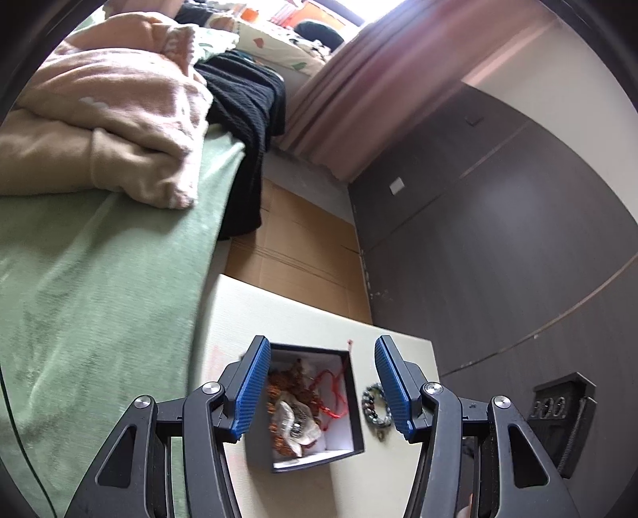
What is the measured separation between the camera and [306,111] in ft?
3.752

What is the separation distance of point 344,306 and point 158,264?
876 mm

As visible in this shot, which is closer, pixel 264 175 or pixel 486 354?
pixel 486 354

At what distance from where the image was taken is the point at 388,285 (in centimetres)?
109.5

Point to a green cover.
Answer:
(99,287)

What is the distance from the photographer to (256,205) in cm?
76.2

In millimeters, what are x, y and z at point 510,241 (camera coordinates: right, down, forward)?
(658, -123, 659)

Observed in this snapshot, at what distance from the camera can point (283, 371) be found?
222mm

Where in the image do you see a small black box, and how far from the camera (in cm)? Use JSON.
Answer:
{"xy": [354, 403], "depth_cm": 22.5}

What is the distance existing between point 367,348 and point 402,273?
0.760 metres

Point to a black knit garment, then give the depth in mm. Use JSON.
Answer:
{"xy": [247, 119], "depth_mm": 445}

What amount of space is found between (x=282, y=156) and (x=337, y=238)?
0.650 m

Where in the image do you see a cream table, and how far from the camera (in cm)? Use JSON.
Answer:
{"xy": [278, 314], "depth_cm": 29.2}

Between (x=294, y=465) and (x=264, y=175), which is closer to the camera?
(x=294, y=465)

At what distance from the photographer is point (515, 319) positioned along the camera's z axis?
578mm

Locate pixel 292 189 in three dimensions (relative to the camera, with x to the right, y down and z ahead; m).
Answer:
(-0.154, -0.478, 1.269)

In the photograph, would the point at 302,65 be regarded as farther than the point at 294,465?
Yes

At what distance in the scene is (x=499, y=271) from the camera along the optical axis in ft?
2.216

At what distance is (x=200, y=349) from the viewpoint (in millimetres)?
221

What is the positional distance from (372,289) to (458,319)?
0.489 meters

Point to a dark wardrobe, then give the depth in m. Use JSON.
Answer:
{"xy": [498, 238], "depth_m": 0.705}

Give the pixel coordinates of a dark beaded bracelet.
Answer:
[375,406]

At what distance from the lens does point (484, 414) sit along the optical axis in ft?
0.199
